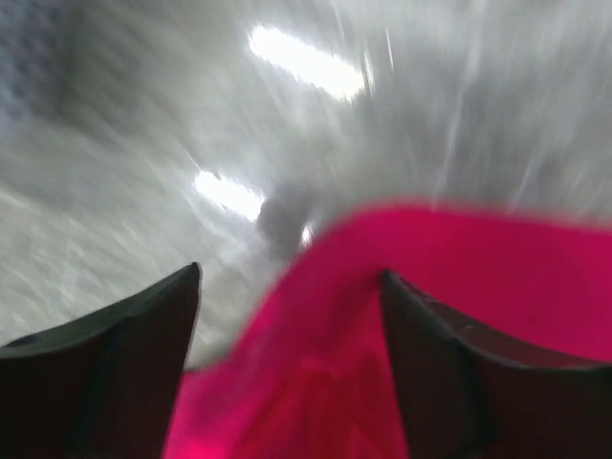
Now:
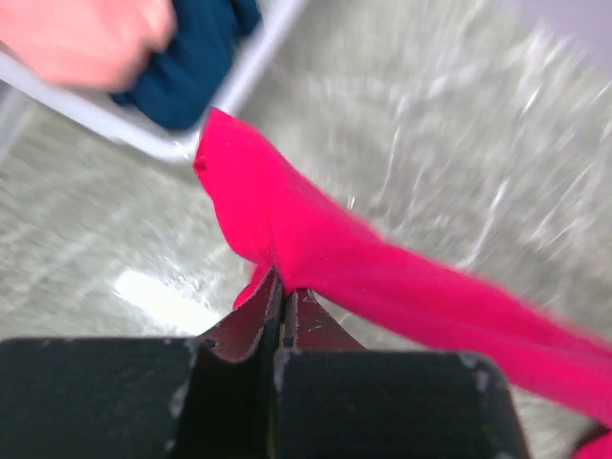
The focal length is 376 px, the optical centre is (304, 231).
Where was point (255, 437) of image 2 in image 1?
on the gripper
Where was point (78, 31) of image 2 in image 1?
out of view
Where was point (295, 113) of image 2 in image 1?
[215, 43]
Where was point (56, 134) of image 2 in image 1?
out of view
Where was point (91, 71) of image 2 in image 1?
out of view
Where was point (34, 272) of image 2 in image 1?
out of view
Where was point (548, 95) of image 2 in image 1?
out of view
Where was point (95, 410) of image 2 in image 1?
on the gripper
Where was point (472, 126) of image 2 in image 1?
out of view
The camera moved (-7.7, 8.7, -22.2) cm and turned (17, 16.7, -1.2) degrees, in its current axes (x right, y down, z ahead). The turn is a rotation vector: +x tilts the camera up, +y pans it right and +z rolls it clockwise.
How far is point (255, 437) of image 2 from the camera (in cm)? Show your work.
Match in image 1: it moves with the camera, so can't triangulate
Depth by eye ~ 7.0 cm
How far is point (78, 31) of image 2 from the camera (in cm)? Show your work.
Match in image 1: out of view, so can't triangulate
Depth by eye ~ 25.3 cm
